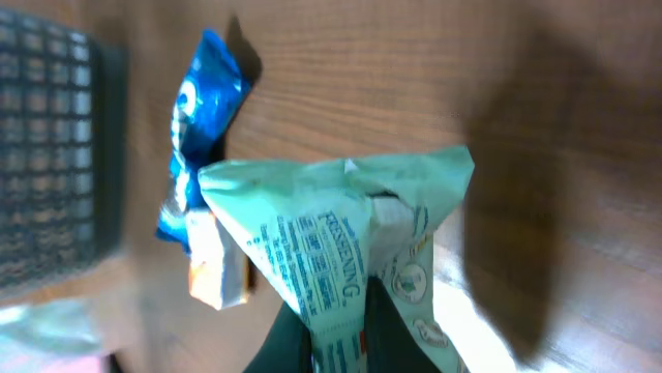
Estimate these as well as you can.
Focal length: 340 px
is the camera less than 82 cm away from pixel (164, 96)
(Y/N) Y.
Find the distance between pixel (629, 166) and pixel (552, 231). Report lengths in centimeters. 3 cm.
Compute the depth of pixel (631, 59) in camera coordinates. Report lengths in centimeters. 11 cm.
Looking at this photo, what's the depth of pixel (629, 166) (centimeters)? 11 cm.
